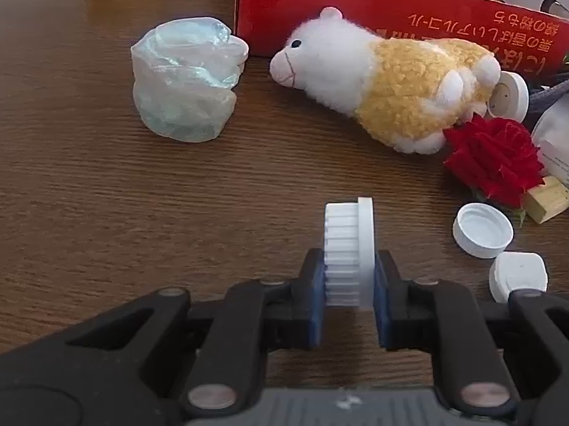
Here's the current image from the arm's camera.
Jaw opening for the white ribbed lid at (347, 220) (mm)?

16 mm

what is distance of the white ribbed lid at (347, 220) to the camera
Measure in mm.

149 mm

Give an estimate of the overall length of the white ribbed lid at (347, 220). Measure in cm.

3.4 cm

